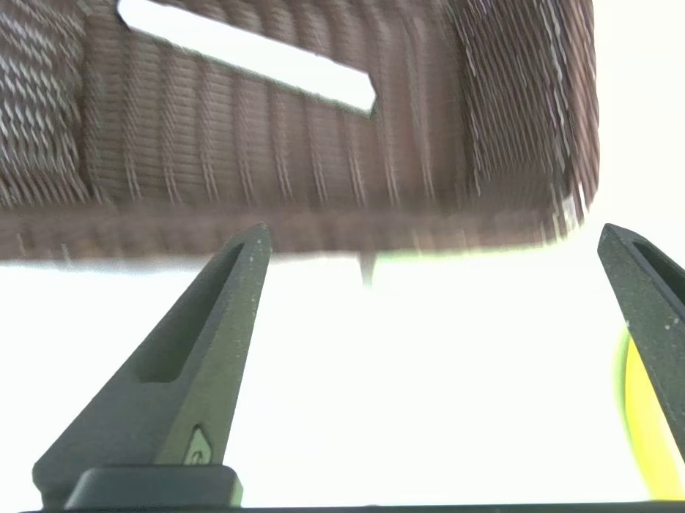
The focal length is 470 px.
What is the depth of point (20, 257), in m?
0.184
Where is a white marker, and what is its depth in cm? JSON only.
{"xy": [246, 53], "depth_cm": 29.5}
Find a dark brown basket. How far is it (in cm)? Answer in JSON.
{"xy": [502, 118], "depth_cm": 27.0}
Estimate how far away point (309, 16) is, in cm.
30.4
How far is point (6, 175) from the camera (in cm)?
22.5
